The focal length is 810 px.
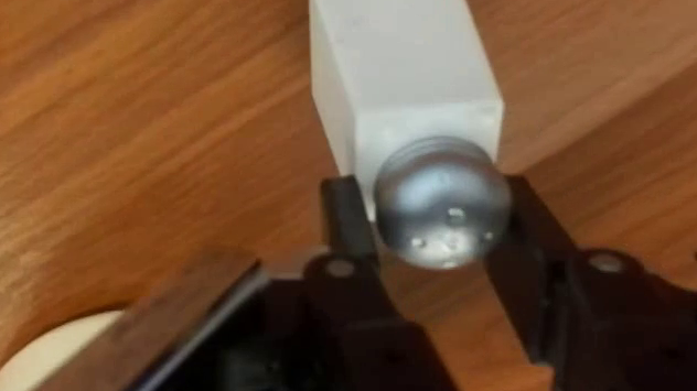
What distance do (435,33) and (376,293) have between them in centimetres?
6.4

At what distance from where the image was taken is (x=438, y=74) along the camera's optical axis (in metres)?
0.157

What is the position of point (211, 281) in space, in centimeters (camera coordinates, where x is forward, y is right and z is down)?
(12.1, -2.1, 1.3)

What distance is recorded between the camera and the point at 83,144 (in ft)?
0.738

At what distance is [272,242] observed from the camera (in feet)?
0.816

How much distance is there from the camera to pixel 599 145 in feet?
0.788

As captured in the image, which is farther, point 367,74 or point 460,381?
point 460,381

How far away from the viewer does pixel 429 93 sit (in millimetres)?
154

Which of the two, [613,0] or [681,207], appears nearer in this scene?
[613,0]

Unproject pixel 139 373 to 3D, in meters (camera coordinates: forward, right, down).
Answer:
(0.101, -0.026, 0.022)

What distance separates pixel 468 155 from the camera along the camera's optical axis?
0.150m

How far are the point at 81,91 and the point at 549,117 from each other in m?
0.132

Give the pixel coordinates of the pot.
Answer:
(36, 360)

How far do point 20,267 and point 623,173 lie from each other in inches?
7.29

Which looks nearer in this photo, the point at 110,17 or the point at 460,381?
the point at 110,17

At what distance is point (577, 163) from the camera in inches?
9.56

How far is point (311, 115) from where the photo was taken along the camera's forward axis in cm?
22.6

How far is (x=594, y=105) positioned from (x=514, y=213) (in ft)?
0.305
